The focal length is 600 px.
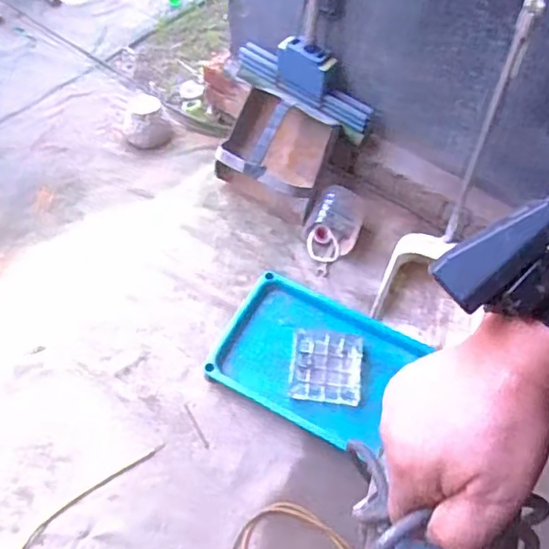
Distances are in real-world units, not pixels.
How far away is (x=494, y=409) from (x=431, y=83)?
106.0 cm

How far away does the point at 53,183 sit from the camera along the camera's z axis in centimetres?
168.0

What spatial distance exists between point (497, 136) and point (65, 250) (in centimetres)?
103.8

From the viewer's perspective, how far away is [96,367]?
4.129ft

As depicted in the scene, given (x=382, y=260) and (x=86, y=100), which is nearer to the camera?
(x=382, y=260)

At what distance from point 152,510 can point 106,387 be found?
262mm

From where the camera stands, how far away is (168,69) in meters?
1.954

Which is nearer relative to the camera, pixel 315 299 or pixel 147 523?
pixel 147 523

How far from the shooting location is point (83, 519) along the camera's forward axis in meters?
1.080

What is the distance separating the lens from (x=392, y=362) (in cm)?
125.8

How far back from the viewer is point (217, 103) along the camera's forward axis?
162.2cm

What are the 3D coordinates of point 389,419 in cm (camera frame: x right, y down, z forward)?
(6.5, 8.1, 34.1)

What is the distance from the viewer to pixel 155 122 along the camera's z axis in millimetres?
1701

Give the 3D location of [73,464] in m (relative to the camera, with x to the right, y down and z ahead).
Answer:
(-0.372, 0.351, 1.139)

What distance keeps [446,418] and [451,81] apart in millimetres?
1043

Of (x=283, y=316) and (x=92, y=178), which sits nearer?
(x=283, y=316)

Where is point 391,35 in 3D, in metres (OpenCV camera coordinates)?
(0.238, -0.486, 1.184)

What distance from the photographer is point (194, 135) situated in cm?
172.0

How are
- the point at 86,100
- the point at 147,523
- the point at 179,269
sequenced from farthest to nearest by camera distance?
1. the point at 86,100
2. the point at 179,269
3. the point at 147,523

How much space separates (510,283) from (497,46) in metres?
0.949

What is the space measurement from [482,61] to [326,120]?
37.0 cm

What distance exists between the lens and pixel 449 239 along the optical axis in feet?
4.425

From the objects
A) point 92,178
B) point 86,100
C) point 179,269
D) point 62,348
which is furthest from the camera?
point 86,100
